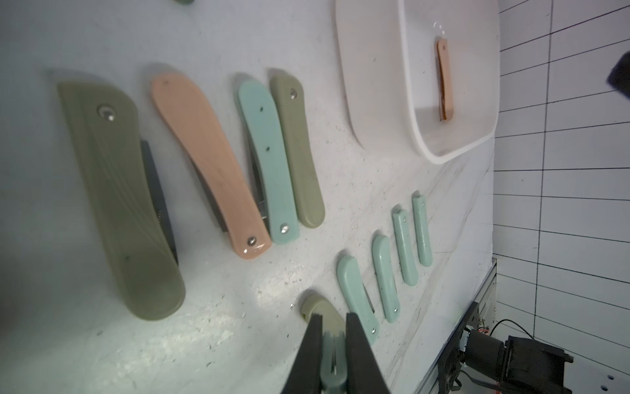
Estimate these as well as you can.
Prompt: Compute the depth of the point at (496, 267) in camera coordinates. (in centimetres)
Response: 62

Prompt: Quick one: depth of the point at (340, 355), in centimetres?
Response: 7

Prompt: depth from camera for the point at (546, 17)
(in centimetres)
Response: 48

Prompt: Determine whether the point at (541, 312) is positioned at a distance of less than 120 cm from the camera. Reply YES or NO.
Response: YES

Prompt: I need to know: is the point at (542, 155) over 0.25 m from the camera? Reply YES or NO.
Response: YES

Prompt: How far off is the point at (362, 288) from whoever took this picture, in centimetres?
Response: 21

